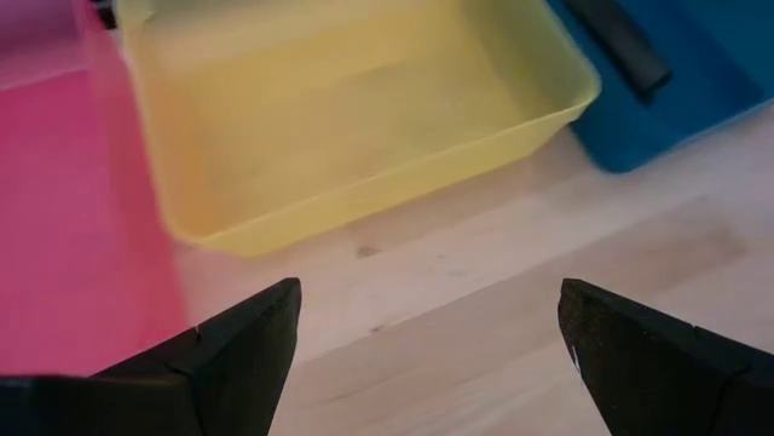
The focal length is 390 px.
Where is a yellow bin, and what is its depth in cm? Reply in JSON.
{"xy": [362, 109], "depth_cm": 29.8}
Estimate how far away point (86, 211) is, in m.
0.27
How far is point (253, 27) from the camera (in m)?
0.31
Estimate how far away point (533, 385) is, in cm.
23.5
